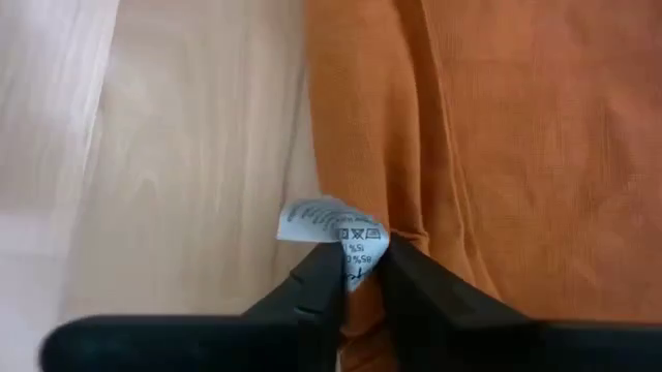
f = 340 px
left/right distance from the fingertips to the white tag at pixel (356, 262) 0.4 centimetres to the left.
